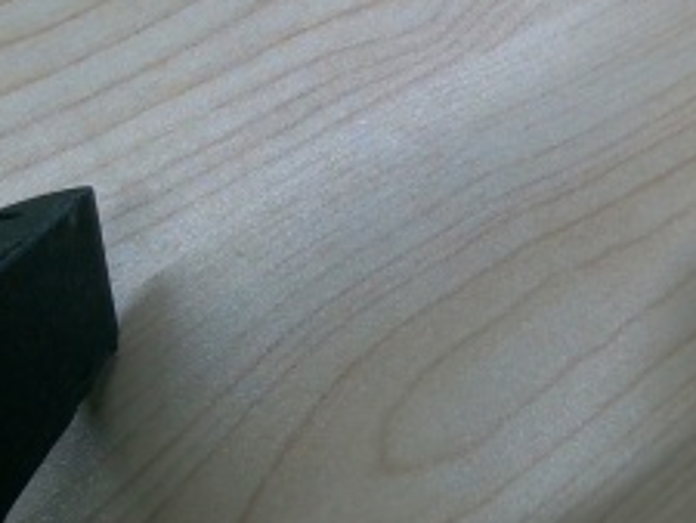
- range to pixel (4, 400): 67 mm
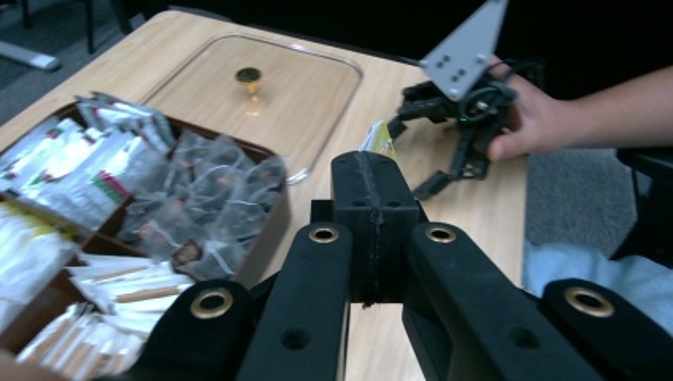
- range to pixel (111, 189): 292 mm
